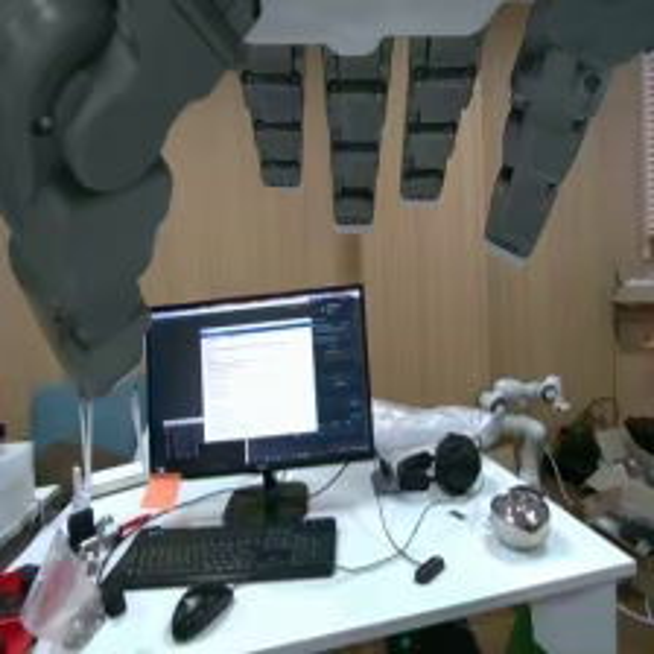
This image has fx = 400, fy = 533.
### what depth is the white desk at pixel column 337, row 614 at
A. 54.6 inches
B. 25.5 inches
B

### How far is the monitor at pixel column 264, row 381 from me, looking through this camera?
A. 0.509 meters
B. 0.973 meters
B

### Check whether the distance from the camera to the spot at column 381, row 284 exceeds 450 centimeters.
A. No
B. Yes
A

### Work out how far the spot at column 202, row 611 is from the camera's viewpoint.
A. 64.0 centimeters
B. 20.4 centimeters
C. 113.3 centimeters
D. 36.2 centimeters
A

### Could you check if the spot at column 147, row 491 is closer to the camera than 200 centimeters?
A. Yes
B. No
A

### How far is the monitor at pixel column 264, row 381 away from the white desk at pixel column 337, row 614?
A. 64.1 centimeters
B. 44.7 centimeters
B

